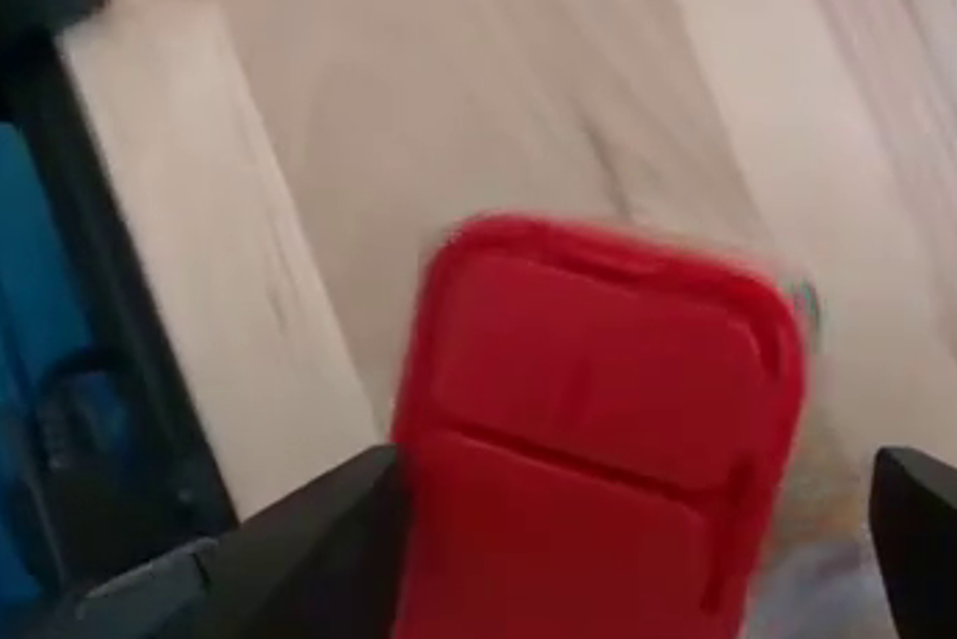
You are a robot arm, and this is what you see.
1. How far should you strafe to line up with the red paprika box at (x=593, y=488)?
Left by 0.006 meters.
